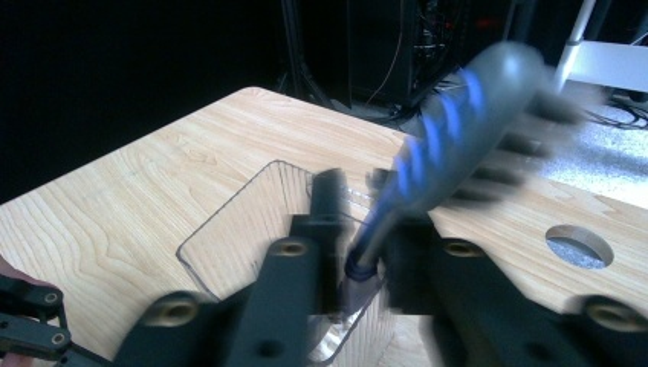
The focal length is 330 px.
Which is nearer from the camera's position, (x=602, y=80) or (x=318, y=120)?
(x=318, y=120)

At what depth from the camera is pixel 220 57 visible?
114.2 cm

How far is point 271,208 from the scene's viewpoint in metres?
0.24

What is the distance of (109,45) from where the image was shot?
33.24 inches

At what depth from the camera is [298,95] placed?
59.43 inches

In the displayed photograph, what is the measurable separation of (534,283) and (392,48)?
136.4cm

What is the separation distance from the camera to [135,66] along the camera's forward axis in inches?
35.98

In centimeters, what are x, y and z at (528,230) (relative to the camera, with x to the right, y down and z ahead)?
(19.2, 4.4, 31.0)

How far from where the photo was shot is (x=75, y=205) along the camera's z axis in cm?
39.8

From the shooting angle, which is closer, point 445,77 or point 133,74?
point 133,74

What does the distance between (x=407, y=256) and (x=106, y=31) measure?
3.355 feet

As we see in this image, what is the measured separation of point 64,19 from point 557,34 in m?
1.94

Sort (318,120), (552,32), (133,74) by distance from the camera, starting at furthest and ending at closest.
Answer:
(552,32)
(133,74)
(318,120)

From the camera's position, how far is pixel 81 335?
26.7 centimetres

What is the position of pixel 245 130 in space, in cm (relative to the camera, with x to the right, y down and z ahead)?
(-11.8, -7.9, 50.1)

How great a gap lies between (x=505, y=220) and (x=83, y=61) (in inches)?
38.08

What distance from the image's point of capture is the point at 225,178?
1.363 ft
